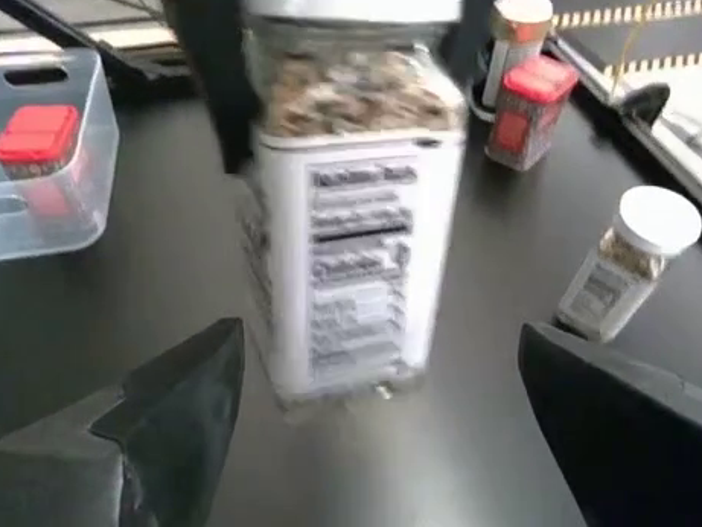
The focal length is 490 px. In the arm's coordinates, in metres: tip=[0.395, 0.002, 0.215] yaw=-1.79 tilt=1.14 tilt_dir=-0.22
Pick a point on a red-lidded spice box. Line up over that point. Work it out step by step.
Red-lidded spice box: pixel (539, 79)
Spot straight below the gripper: (385, 337)
Gap right in the picture ≈ 0.177 m
Gap up in the picture ≈ 0.369 m
Picture right, in the arm's axes = (cos(yaw), sin(yaw)) = (cos(-1.79), sin(-1.79)) = (-0.217, -0.976)
Picture up, in the arm's axes = (-sin(yaw), cos(yaw)) = (0.976, -0.217)
Move = gap right × picture right + gap up × picture up = 0.177 × (-0.217, -0.976) + 0.369 × (0.976, -0.217) = (0.322, -0.253) m
Target = tip + move = (0.395, 0.002) + (0.322, -0.253) = (0.717, -0.251) m
Distance to move = √(0.322² + (-0.253)²) = 0.410 m
Lined up before the move (within 0.02 m)? 0.410 ≥ 0.02, so no
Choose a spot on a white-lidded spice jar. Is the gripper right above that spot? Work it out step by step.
White-lidded spice jar: pixel (655, 230)
Spot straight below the gripper: (385, 337)
Gap right in the picture ≈ 0.175 m
Gap up in the picture ≈ 0.145 m
Picture right, in the arm's axes = (cos(yaw), sin(yaw)) = (cos(-1.79), sin(-1.79)) = (-0.217, -0.976)
Picture up, in the arm's axes = (-sin(yaw), cos(yaw)) = (0.976, -0.217)
Move = gap right × picture right + gap up × picture up = 0.175 × (-0.217, -0.976) + 0.145 × (0.976, -0.217) = (0.104, -0.202) m
Target = tip + move = (0.395, 0.002) + (0.104, -0.202) = (0.499, -0.200) m
Distance to move = √(0.104² + (-0.202)²) = 0.227 m
Lined up (within 0.02 m)? 0.227 ≥ 0.02, so no
